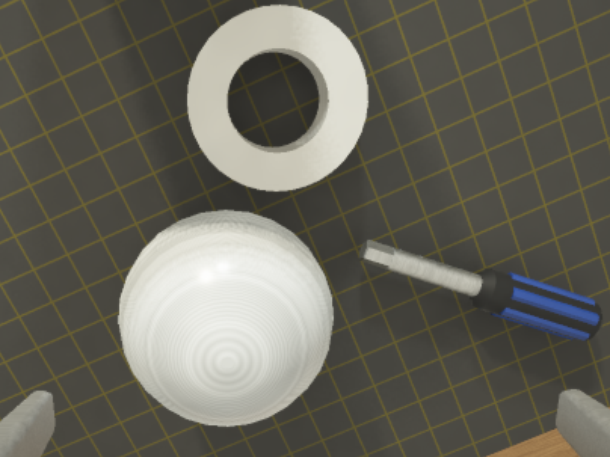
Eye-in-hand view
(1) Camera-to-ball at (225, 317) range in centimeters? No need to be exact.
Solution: 15
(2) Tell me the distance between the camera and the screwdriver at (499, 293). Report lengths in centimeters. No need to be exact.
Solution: 21
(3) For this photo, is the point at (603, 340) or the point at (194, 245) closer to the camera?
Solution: point at (194, 245)
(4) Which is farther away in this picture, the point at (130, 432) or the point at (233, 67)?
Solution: point at (130, 432)
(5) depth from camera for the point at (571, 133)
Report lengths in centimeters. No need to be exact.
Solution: 22
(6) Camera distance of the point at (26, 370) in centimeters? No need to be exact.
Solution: 21
